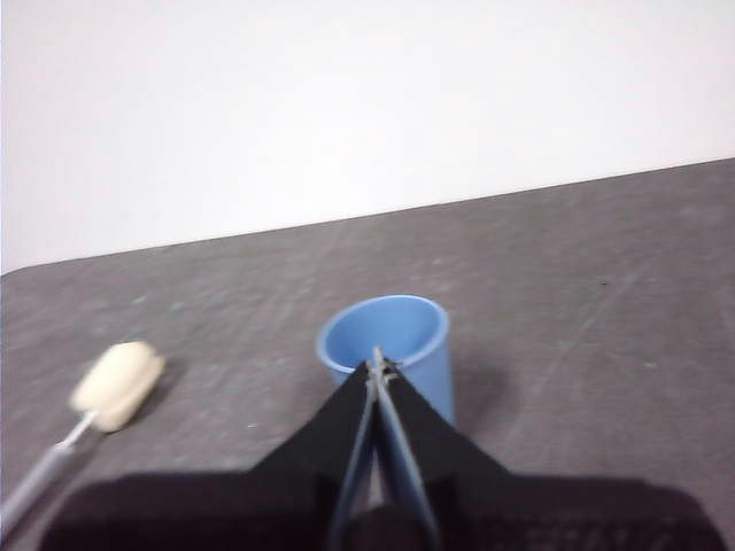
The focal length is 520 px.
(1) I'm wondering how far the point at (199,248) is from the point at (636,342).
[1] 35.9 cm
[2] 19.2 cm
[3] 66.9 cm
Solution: [3] 66.9 cm
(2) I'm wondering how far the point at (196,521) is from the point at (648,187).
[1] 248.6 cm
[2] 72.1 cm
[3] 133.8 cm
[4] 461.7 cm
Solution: [2] 72.1 cm
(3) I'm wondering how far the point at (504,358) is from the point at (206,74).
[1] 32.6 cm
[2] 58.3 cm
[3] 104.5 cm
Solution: [2] 58.3 cm
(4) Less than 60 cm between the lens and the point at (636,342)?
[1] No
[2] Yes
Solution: [2] Yes
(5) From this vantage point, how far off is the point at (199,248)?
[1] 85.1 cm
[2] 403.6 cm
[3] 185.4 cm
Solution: [1] 85.1 cm
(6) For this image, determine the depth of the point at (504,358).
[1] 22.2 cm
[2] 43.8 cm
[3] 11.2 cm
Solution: [2] 43.8 cm
